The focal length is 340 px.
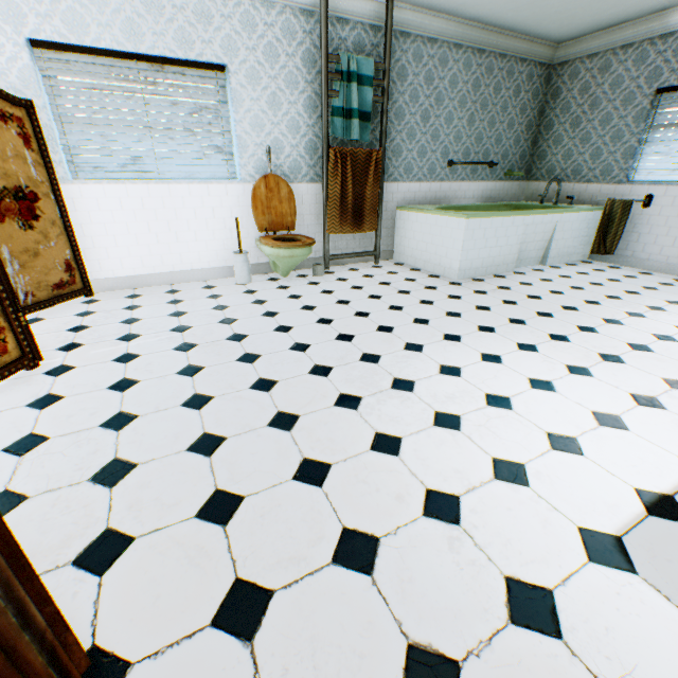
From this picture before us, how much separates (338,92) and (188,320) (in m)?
3.35

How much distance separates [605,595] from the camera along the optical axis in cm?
111

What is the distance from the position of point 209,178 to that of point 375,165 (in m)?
2.23

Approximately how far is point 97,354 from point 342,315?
81.7 inches

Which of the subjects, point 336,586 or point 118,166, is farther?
point 118,166

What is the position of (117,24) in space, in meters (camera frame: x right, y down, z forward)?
(-2.13, -3.01, 3.25)

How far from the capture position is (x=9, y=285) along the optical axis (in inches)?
88.9

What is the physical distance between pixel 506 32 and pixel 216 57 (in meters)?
4.25

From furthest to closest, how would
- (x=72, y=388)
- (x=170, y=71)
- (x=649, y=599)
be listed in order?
(x=170, y=71) → (x=72, y=388) → (x=649, y=599)

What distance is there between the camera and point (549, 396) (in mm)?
2127

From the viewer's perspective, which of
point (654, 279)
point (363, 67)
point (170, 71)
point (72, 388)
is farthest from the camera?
point (654, 279)

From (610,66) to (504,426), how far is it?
6327mm

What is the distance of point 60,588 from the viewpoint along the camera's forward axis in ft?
3.68

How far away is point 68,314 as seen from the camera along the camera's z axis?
3375 mm

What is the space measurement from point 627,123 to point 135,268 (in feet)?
23.4

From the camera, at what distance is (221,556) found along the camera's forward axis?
1220mm

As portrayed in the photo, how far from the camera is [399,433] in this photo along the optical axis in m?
1.81

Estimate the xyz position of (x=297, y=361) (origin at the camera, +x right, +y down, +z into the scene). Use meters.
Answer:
(-0.31, 0.17, 2.52)

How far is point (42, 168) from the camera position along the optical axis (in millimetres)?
3254

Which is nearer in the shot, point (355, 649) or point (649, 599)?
point (355, 649)

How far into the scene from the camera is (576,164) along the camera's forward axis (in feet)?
18.6

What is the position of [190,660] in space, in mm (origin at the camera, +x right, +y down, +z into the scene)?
(-420, 908, 958)

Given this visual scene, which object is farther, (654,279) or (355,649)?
(654,279)
